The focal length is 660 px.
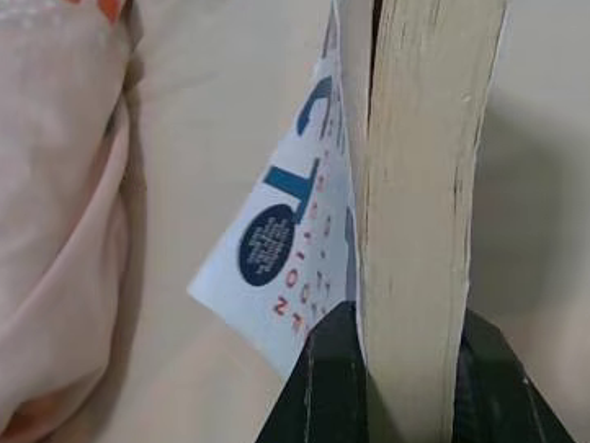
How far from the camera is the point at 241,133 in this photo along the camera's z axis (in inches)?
14.06

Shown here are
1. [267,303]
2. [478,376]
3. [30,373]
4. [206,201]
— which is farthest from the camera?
[206,201]

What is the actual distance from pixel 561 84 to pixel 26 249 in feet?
0.800

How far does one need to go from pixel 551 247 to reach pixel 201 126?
22.8 cm

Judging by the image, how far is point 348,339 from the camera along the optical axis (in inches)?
3.48

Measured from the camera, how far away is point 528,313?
21.2 cm

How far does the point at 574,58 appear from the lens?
0.238 meters

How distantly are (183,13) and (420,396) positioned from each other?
0.418 m

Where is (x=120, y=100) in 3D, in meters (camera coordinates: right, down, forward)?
(-0.114, -0.079, 0.441)

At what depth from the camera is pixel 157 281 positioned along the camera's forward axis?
0.352 metres

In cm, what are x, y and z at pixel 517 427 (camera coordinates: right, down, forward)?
(2.5, 2.3, 7.3)

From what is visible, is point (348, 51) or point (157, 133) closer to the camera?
point (348, 51)

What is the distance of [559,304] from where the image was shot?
206 mm

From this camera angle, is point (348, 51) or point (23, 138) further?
point (23, 138)

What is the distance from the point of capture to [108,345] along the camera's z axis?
0.335 metres

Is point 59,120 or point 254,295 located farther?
point 59,120

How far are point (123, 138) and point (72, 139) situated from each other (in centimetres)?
4.6

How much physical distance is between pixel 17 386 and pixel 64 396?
3.8cm

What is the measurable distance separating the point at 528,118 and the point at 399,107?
0.576 feet

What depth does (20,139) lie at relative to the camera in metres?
0.347

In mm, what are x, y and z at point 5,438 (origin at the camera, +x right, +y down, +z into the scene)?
(-137, 103, 317)

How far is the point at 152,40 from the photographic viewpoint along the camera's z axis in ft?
1.537

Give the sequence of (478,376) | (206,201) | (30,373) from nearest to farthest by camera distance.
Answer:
1. (478,376)
2. (30,373)
3. (206,201)
